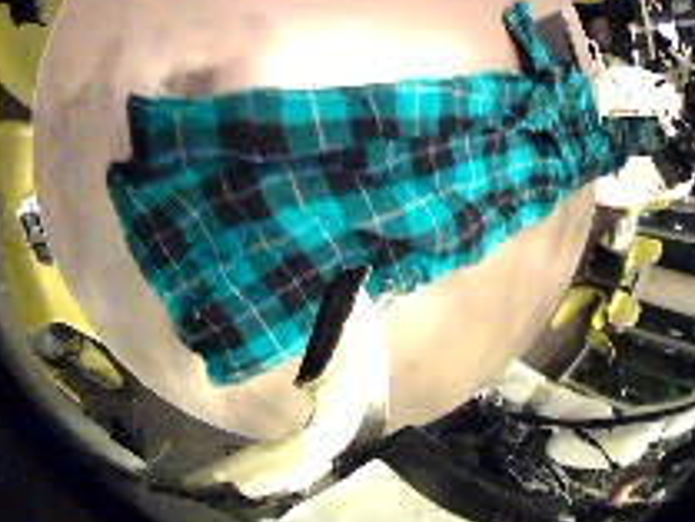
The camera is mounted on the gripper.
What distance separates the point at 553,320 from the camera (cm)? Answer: 238.3 cm
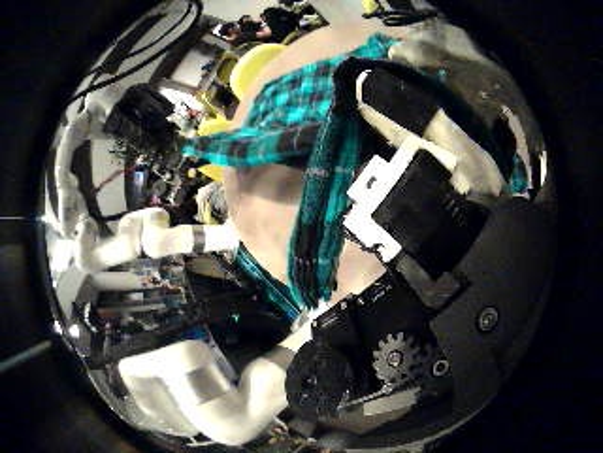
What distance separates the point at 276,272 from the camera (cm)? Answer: 30.2 cm
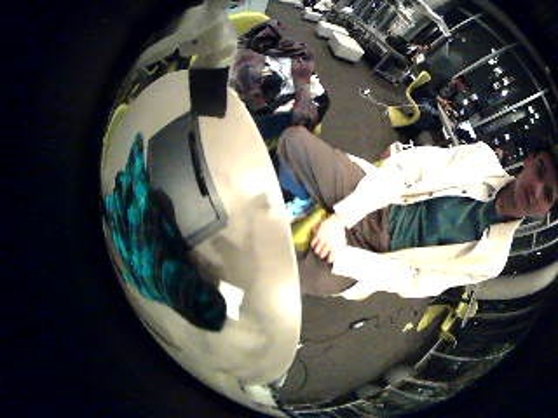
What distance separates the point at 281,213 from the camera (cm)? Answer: 18.2 cm
